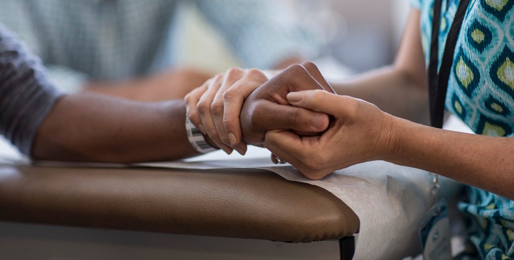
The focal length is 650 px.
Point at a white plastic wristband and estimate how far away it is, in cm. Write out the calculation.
Position in the image: (197, 138)
Endpoints: (185, 116), (207, 152)
Size in pixels = sqrt((207 - 185)**2 + (152 - 116)**2) = 42 px
Actual size ~ 5.5 cm
Depth = focal length * actual size / size in pixels = 650 * 5.5 / 42 = 85.1 cm
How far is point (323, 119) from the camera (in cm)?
68.7
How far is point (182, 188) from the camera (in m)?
0.77
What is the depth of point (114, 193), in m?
0.80
